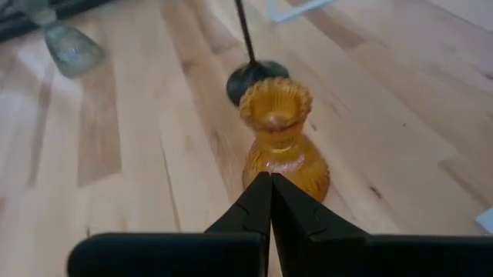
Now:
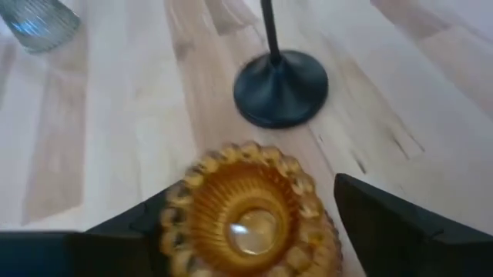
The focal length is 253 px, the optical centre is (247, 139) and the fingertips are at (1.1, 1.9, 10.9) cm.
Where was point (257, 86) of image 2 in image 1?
[242, 82]
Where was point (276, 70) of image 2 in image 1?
[254, 70]
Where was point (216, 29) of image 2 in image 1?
[211, 51]
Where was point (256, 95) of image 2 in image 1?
[242, 88]
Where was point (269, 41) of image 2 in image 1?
[249, 53]
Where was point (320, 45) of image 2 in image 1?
[284, 56]
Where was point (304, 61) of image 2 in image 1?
[273, 65]
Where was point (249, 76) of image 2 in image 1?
[237, 77]
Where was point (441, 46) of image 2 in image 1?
[361, 52]
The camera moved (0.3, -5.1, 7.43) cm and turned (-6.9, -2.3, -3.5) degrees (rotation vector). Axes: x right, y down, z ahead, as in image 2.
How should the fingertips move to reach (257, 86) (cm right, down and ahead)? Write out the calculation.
In image 1: (242, 82)
Lens distortion: small
Corrected for the turn = (242, 82) rotated by (6.9, 2.3, 3.5) degrees = (257, 49)
Shift in y = 49 - 86 = -37 px
Pixels from centre = 49 - 139 = -90 px
Depth = (focal length · move down - pixels from centre · move ahead) / shift = (253 · (-5.1) - (-90) · 7.43) / (-37) = (-1290.3 - (-668.7)) / (-37) = -621.6 / (-37) = 16.8 cm
Right of the camera = (x - centre x) · depth / focal length = (257 - 247) · 16.8 / 253 = 0.7 cm
Down from the camera = (y - centre y) · depth / focal length = (86 - 139) · 16.8 / 253 = -3.5 cm
Offset = (right, down, depth) - fingertips = (0.7, -3.5, 16.8) - (1.1, 1.9, 10.9) = (-0.4, -5.4, 5.9) cm
Between the fingers? no
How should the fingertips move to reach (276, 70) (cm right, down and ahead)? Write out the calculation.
In image 1: (254, 70)
Lens distortion: small
Corrected for the turn = (254, 70) rotated by (6.9, 2.3, 3.5) degrees = (270, 37)
Shift in y = 37 - 70 = -33 px
Pixels from centre = 37 - 139 = -102 px
Depth = (focal length · move down - pixels from centre · move ahead) / shift = (253 · (-5.1) - (-102) · 7.43) / (-33) = (-1290.3 - (-757.86)) / (-33) = -532.44 / (-33) = 16.1 cm
Right of the camera = (x - centre x) · depth / focal length = (276 - 247) · 16.1 / 253 = 1.8 cm
Down from the camera = (y - centre y) · depth / focal length = (70 - 139) · 16.1 / 253 = -4.4 cm
Offset = (right, down, depth) - fingertips = (1.8, -4.4, 16.1) - (1.1, 1.9, 10.9) = (0.7, -6.3, 5.2) cm
Between the fingers? no
